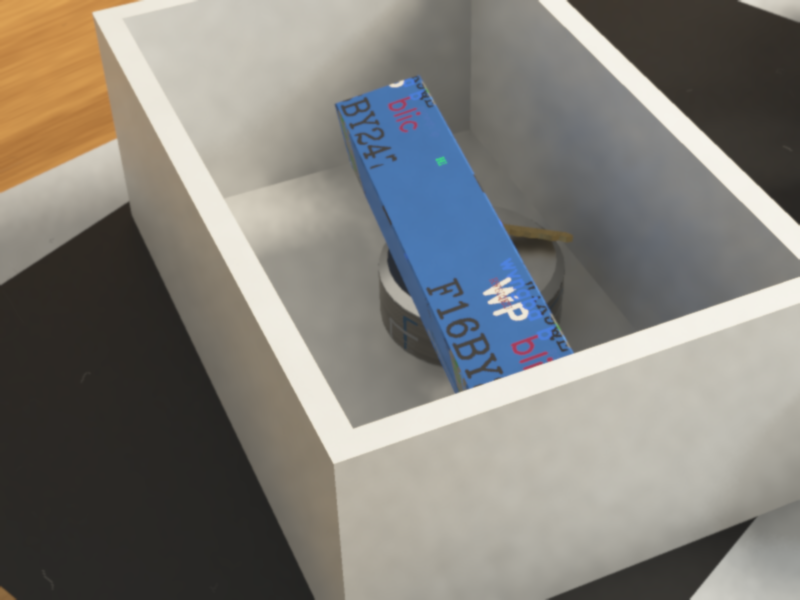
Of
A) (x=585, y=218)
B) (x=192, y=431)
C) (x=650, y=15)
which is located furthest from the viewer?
(x=650, y=15)

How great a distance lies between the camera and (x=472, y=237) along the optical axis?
1.873ft

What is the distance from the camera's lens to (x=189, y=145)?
1.852 feet

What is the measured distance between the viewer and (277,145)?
720 mm

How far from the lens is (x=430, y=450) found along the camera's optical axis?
0.454 m

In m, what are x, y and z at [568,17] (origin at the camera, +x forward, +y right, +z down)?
(0.630, 0.076, -0.127)

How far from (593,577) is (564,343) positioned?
9.6 centimetres

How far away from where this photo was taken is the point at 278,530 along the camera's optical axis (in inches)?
22.46

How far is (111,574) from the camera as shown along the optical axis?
0.556m

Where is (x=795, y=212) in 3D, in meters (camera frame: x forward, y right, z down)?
(0.713, 0.202, -0.045)

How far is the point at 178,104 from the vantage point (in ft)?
2.230

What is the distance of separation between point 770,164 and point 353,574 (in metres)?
0.377

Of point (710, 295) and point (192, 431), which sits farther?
point (192, 431)

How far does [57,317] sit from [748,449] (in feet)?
1.080

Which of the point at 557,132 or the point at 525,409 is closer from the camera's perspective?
the point at 525,409

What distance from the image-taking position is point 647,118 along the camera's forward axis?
1.899 ft

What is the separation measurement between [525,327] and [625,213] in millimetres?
115
